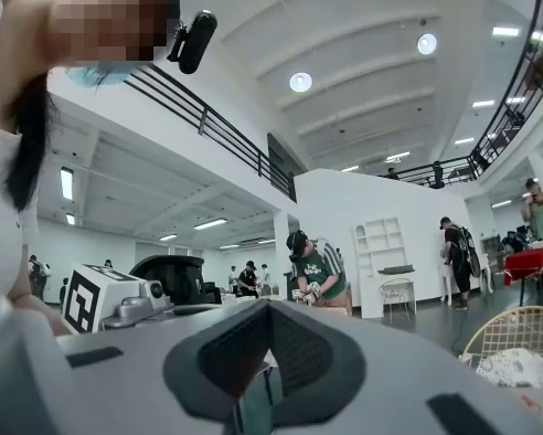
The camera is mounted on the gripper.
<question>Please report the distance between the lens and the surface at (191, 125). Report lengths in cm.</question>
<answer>222</answer>
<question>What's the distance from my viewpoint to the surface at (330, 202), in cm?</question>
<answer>394</answer>
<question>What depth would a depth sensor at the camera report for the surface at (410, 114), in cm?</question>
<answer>429</answer>
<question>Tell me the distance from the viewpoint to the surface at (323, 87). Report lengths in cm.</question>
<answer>411</answer>
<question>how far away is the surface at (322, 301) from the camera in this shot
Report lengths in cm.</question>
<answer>167</answer>
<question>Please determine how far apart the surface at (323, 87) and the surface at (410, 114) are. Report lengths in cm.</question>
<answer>331</answer>
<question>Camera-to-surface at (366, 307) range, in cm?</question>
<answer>276</answer>
